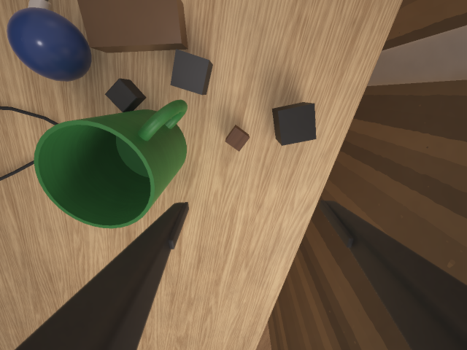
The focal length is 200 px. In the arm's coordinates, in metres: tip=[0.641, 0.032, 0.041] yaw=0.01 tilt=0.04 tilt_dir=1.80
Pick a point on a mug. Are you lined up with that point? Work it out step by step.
Mug: at (109, 166)
Going straight down, the gripper lands at: (244, 146)
Offset right in the picture ≈ -0.155 m
Offset up in the picture ≈ -0.013 m
Picture right, in the arm's axes = (cos(yaw), sin(yaw)) = (cos(0.01), sin(0.01)) = (1.000, 0.010)
Picture up, in the arm's axes = (-sin(yaw), cos(yaw)) = (-0.010, 1.000)
Move = offset right × picture right + offset up × picture up = -0.155 × (1.000, 0.010) + (-0.013) × (-0.010, 1.000) = (-0.155, -0.015) m
Goal = tip + move = (0.641, 0.032) + (-0.155, -0.015) = (0.486, 0.017) m
Distance to move = √((-0.155)² + (-0.015)²) = 0.156 m
Lined up (within 0.02 m)? 0.156 ≥ 0.02, so no
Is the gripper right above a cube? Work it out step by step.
Cube: at (237, 138)
Going straight down, the gripper lands at: (244, 146)
Offset right in the picture ≈ -0.009 m
Offset up in the picture ≈ 0.014 m
Picture right, in the arm's axes = (cos(yaw), sin(yaw)) = (cos(0.01), sin(0.01)) = (1.000, 0.010)
Picture up, in the arm's axes = (-sin(yaw), cos(yaw)) = (-0.010, 1.000)
Move = offset right × picture right + offset up × picture up = -0.009 × (1.000, 0.010) + 0.014 × (-0.010, 1.000) = (-0.009, 0.014) m
Goal = tip + move = (0.641, 0.032) + (-0.009, 0.014) = (0.632, 0.046) m
Distance to move = √((-0.009)² + 0.014²) = 0.017 m
Lined up (within 0.02 m)? 0.017 < 0.02, so yes
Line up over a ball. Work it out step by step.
Ball: at (49, 44)
Going straight down, the gripper lands at: (244, 146)
Offset right in the picture ≈ -0.162 m
Offset up in the picture ≈ 0.102 m
Picture right, in the arm's axes = (cos(yaw), sin(yaw)) = (cos(0.01), sin(0.01)) = (1.000, 0.010)
Picture up, in the arm's axes = (-sin(yaw), cos(yaw)) = (-0.010, 1.000)
Move = offset right × picture right + offset up × picture up = -0.162 × (1.000, 0.010) + 0.102 × (-0.010, 1.000) = (-0.163, 0.100) m
Goal = tip + move = (0.641, 0.032) + (-0.163, 0.100) = (0.478, 0.132) m
Distance to move = √((-0.163)² + 0.100²) = 0.191 m
Already lined up (within 0.02 m)? 0.191 ≥ 0.02, so no
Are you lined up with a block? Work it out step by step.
Block: at (191, 72)
Going straight down, the gripper lands at: (244, 146)
Offset right in the picture ≈ -0.051 m
Offset up in the picture ≈ 0.080 m
Picture right, in the arm's axes = (cos(yaw), sin(yaw)) = (cos(0.01), sin(0.01)) = (1.000, 0.010)
Picture up, in the arm's axes = (-sin(yaw), cos(yaw)) = (-0.010, 1.000)
Move = offset right × picture right + offset up × picture up = -0.051 × (1.000, 0.010) + 0.080 × (-0.010, 1.000) = (-0.052, 0.079) m
Goal = tip + move = (0.641, 0.032) + (-0.052, 0.079) = (0.589, 0.111) m
Distance to move = √((-0.052)² + 0.079²) = 0.095 m
Lined up (within 0.02 m)? 0.095 ≥ 0.02, so no
